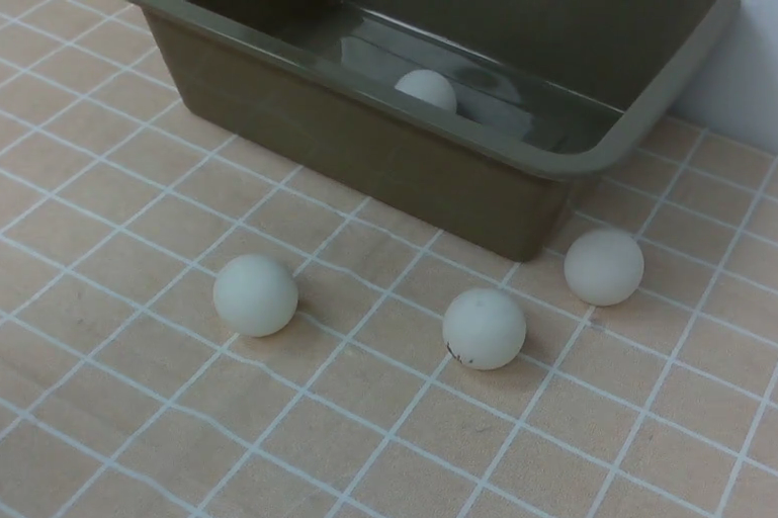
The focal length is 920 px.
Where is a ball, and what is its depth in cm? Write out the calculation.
Location: (253, 291)
Opposite edges: (226, 265), (286, 325)
Size in the image = √((286 − 226)² + (325 − 265)²) = 85 px
True size ≈ 4.0 cm
Distance from the camera = focal length × true size ÷ size in the image = 920 × 4.0 ÷ 85 = 43.3 cm
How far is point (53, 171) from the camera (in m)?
0.519
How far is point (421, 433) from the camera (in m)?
0.421
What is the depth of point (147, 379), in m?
0.430
